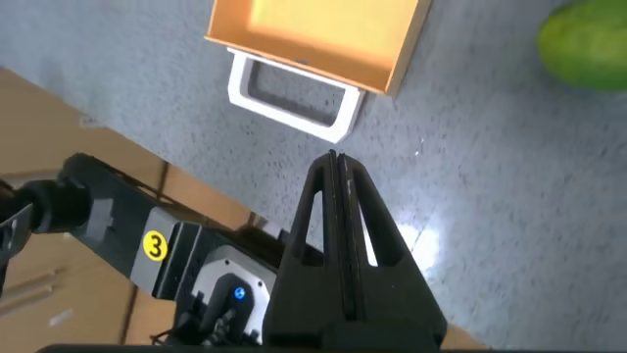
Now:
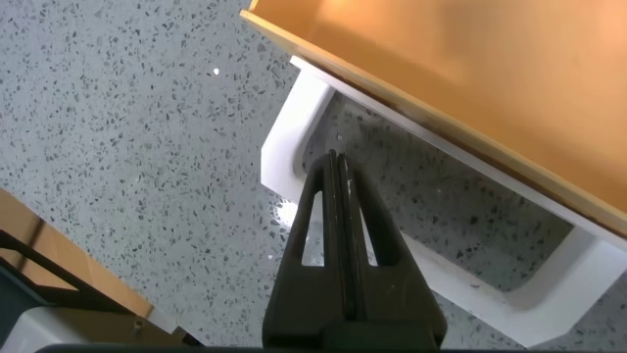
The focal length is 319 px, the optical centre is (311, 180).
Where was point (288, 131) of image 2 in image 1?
[235, 78]
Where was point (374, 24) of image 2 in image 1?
[267, 27]
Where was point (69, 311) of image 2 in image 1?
[170, 209]
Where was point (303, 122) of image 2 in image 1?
[239, 72]
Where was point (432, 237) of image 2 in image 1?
[311, 115]
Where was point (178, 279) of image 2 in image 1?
[213, 166]
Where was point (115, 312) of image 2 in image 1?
[193, 213]
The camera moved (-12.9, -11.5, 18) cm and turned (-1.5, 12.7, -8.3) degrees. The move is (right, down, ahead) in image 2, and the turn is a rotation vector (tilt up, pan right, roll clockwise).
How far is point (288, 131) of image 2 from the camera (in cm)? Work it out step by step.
Match in image 1: (235, 78)
Lens distortion: small
With the camera's turn undone = (235, 78) rotated by (1.5, -12.7, 8.3) degrees = (172, 44)
Parallax in x = 172 - 288 = -116 px
Pixels from centre = 172 - 311 = -139 px
Depth = (focal length * move right - pixels from centre * move ahead) / parallax = (319 * (-12.9) - (-139) * 18) / (-116) = (-4115.1 - (-2502)) / (-116) = -1613.1 / (-116) = 13.9 cm
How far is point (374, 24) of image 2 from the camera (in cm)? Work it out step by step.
Match in image 1: (267, 27)
Lens distortion: small
With the camera's turn undone = (267, 27) rotated by (1.5, -12.7, 8.3) degrees = (216, -2)
Parallax in x = 216 - 374 = -158 px
Pixels from centre = 216 - 311 = -95 px
Depth = (focal length * move right - pixels from centre * move ahead) / parallax = (319 * (-12.9) - (-95) * 18) / (-158) = (-4115.1 - (-1710)) / (-158) = -2405.1 / (-158) = 15.2 cm
